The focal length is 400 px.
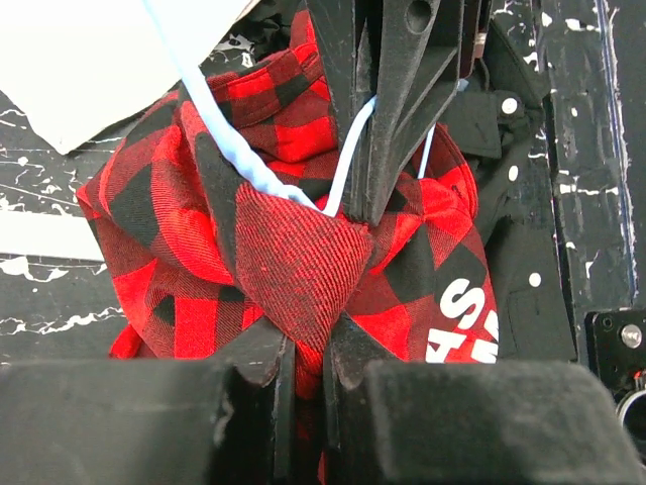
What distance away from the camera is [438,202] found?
21.3cm

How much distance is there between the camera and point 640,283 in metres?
0.364

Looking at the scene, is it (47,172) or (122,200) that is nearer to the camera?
(122,200)

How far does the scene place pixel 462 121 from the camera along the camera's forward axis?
1.025 ft

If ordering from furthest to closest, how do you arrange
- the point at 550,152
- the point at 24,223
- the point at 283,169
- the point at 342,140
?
the point at 550,152
the point at 24,223
the point at 283,169
the point at 342,140

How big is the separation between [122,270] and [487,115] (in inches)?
11.50

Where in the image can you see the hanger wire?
(217, 115)

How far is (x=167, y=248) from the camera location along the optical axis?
0.153 metres

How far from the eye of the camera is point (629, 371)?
35.2cm

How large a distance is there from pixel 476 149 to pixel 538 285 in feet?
0.434

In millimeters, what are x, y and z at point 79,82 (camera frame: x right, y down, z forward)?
(-176, -121, 290)

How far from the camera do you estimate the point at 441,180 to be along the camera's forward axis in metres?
0.233

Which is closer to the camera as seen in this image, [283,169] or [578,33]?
[283,169]

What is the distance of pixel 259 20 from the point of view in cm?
31.0

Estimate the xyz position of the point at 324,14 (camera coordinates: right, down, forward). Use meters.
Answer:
(0.003, -0.079, 0.134)

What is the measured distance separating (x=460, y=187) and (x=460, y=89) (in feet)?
0.490

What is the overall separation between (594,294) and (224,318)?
355 millimetres

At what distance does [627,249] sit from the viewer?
366mm
